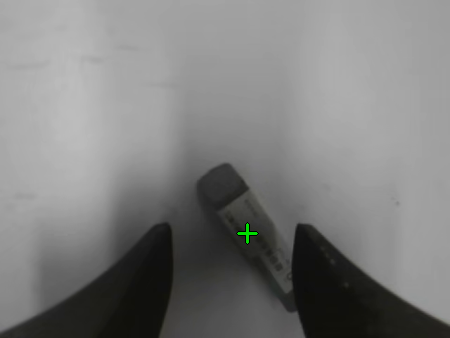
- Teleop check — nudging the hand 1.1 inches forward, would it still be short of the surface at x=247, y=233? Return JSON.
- {"estimate": false}
